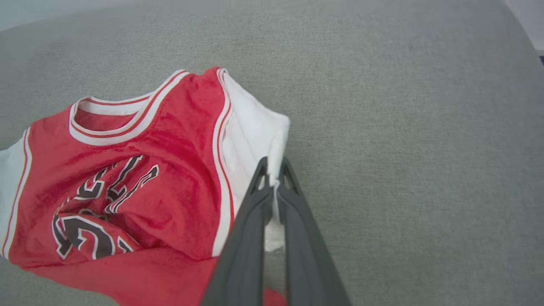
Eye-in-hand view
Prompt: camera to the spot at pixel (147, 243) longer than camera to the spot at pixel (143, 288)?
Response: yes

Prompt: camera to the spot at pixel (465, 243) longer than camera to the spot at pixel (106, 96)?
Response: no

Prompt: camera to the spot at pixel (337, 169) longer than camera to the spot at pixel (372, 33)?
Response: no

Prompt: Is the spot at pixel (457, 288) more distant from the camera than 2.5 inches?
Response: yes

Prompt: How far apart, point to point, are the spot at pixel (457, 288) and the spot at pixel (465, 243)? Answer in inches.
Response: 1.4 inches

